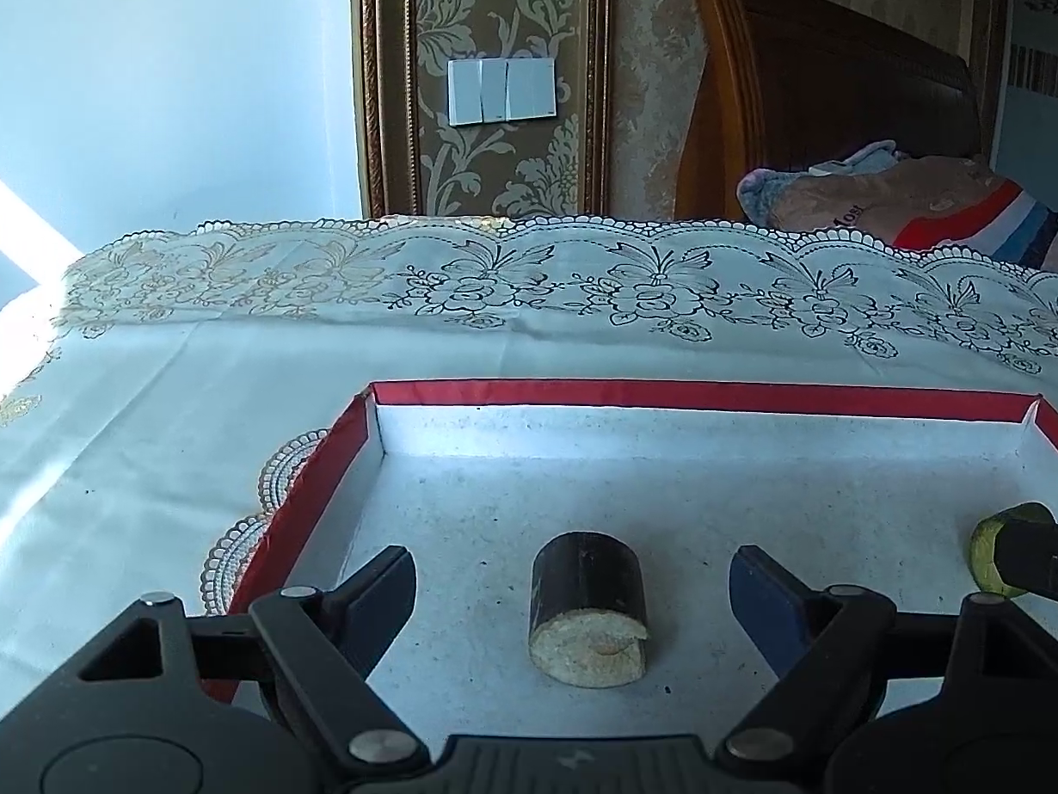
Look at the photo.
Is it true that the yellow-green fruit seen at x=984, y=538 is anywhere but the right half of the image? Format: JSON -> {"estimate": "no"}
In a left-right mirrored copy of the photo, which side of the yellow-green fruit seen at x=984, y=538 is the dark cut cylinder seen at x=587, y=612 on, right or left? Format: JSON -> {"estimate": "right"}
